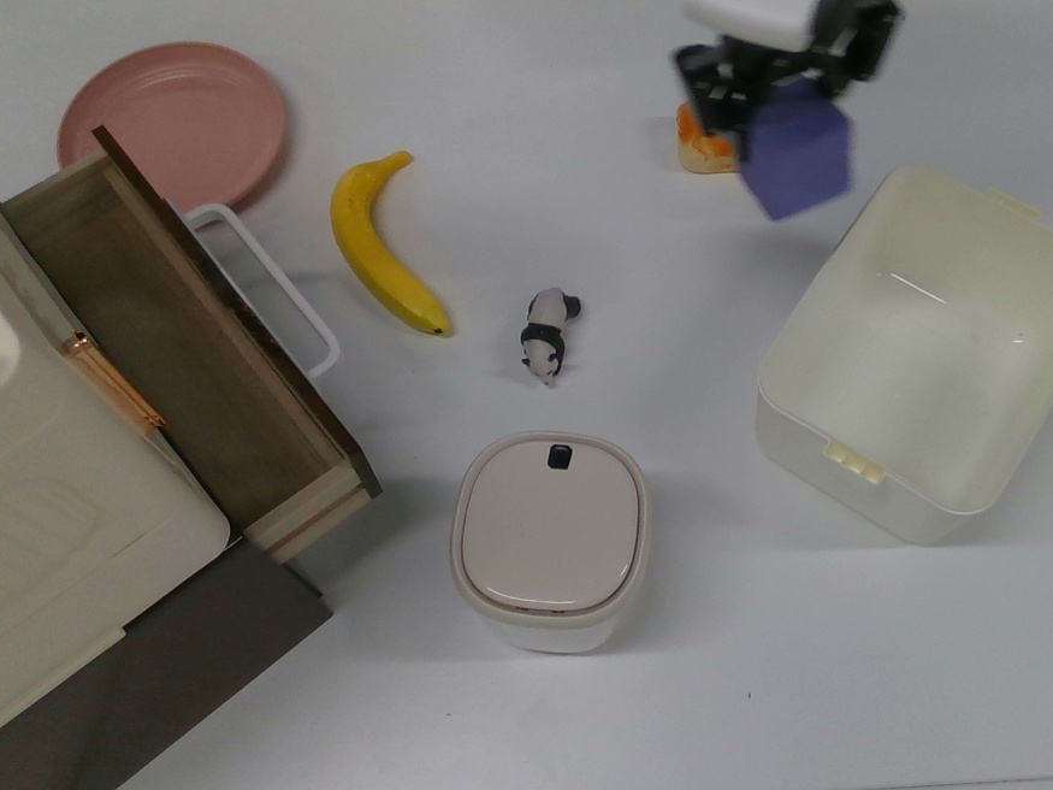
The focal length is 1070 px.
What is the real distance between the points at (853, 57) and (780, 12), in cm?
19.0
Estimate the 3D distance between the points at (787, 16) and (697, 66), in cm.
12.3
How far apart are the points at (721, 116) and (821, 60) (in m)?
0.068
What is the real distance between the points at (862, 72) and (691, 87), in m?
0.122
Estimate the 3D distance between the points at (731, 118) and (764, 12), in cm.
16.6
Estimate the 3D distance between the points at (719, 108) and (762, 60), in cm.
4.8
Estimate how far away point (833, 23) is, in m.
0.587
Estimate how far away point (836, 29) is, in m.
0.594
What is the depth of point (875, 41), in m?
0.655
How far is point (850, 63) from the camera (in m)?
0.682
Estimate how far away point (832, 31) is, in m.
0.593
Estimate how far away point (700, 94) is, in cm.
63.7
